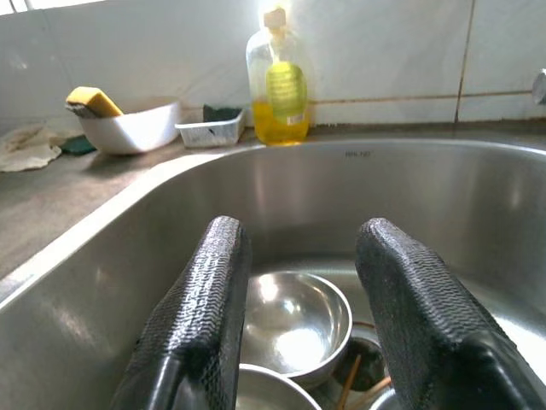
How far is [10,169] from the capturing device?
470 mm

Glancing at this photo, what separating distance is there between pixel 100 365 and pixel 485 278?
406mm

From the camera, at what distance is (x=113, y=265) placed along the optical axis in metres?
0.300

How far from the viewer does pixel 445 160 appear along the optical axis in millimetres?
390

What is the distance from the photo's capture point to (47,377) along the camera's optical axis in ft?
0.775

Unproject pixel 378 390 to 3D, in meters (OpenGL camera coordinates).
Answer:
(0.109, -0.199, -0.363)

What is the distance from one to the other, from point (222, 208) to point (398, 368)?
36.1 centimetres

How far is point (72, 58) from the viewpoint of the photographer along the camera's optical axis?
54.0cm

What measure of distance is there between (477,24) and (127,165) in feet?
1.437

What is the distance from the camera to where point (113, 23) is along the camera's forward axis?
49.4 centimetres

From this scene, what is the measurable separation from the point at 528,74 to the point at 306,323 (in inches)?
14.86

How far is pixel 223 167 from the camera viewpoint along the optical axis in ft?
1.375

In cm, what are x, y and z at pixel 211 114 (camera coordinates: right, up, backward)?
(-8.8, 11.9, -48.1)

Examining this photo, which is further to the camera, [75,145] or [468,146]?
[75,145]

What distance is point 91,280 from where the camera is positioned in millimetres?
278

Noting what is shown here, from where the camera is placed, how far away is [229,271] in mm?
70

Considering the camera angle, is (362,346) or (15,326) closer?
(15,326)

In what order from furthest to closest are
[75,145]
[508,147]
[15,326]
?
[75,145], [508,147], [15,326]

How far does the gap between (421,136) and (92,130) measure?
40.7cm

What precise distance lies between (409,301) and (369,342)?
1.246 ft

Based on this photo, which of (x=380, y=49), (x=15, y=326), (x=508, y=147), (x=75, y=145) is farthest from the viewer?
(x=75, y=145)

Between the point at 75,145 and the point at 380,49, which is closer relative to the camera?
the point at 380,49

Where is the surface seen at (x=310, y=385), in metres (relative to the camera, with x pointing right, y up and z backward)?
(0.035, -0.176, -0.330)
